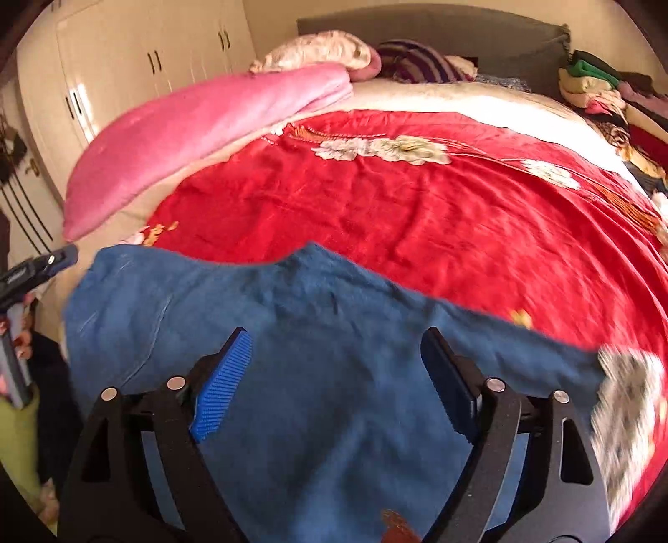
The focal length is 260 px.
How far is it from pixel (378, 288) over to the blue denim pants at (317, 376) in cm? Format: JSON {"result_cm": 7.2}
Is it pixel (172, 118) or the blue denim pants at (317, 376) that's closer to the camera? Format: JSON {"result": "blue denim pants at (317, 376)"}
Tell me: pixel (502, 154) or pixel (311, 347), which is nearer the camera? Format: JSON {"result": "pixel (311, 347)"}
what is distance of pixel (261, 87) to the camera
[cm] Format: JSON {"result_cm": 58.8}
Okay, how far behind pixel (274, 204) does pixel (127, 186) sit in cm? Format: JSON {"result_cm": 19.4}
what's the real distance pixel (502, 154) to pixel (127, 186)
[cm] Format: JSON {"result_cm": 78.4}
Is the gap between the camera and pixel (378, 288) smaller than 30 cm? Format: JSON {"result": true}
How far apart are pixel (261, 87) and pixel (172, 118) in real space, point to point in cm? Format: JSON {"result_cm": 26.7}
